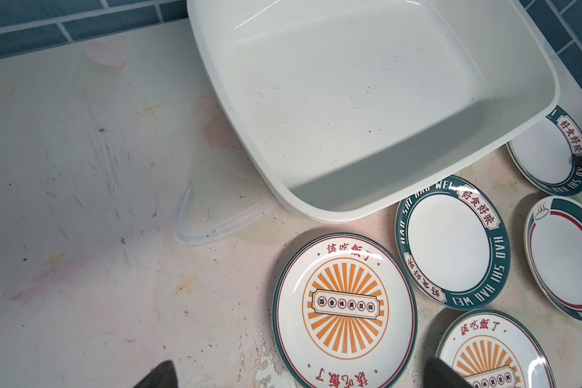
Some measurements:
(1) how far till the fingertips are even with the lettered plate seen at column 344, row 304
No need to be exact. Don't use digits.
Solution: Seventeen centimetres
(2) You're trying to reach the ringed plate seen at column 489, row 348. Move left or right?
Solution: Right
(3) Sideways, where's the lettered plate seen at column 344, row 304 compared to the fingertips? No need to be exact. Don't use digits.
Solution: Five centimetres right
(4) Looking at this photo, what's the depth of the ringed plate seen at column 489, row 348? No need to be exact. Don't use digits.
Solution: Thirty-four centimetres
